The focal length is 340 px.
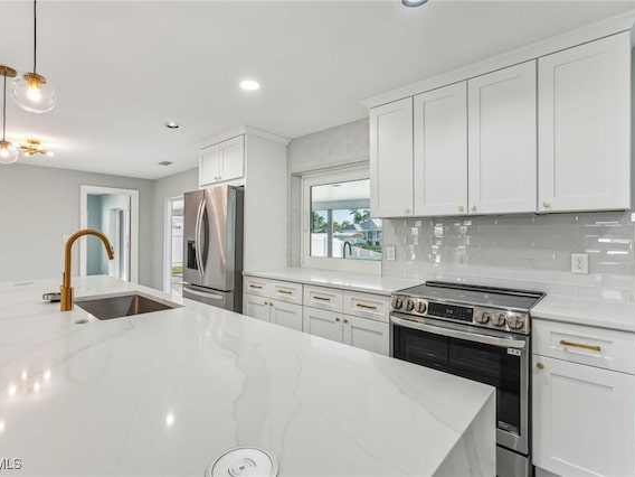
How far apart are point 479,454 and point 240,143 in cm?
317

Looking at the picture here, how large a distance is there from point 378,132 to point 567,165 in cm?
123

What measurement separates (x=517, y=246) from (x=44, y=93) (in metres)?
2.81

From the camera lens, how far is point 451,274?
2540mm

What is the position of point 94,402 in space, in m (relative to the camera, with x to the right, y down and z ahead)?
(-0.49, 0.36, 0.72)

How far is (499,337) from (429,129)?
1401 mm

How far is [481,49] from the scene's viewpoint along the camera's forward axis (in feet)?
6.57

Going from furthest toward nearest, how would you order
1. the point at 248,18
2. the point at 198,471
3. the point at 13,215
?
the point at 13,215 > the point at 248,18 > the point at 198,471

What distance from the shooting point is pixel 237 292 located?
3.21 m

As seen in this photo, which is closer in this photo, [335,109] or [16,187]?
[335,109]

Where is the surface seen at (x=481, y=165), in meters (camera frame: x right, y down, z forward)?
(1.02, -0.46, 2.16)

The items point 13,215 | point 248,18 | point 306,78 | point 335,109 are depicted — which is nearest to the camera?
point 248,18

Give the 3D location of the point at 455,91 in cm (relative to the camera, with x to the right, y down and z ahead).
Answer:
(90, -96, 225)

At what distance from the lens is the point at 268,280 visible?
3018mm

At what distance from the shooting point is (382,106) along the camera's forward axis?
2.61m

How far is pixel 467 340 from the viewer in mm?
1877

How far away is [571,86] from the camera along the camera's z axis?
187 centimetres

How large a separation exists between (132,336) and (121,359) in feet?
0.79

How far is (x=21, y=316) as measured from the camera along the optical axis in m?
1.45

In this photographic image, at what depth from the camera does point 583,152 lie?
72.4 inches

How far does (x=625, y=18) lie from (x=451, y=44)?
77 cm

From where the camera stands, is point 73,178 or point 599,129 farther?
point 73,178

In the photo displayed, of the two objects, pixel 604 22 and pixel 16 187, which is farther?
pixel 16 187
